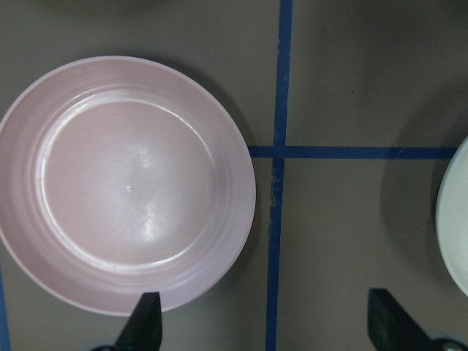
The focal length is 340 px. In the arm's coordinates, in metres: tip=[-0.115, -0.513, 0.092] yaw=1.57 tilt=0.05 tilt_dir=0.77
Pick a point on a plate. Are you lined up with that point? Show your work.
Plate: pixel (127, 186)
Going straight down, the gripper lands at: (247, 227)
Gap right in the picture ~ -0.096 m
Gap up in the picture ~ 0.035 m
Picture right, in the arm's axes = (cos(yaw), sin(yaw)) = (cos(1.57), sin(1.57)) = (0.001, 1.000)
Picture up, in the arm's axes = (-sin(yaw), cos(yaw)) = (-1.000, 0.001)
Move = gap right * picture right + gap up * picture up = -0.096 * (0.001, 1.000) + 0.035 * (-1.000, 0.001) = (-0.035, -0.096) m
New position = tip + move = (-0.115, -0.513) + (-0.035, -0.096) = (-0.150, -0.609) m
Length of the move = sqrt((-0.035)**2 + (-0.096)**2) = 0.102 m
Lined up (within 0.02 m)? 0.102 >= 0.02, so no
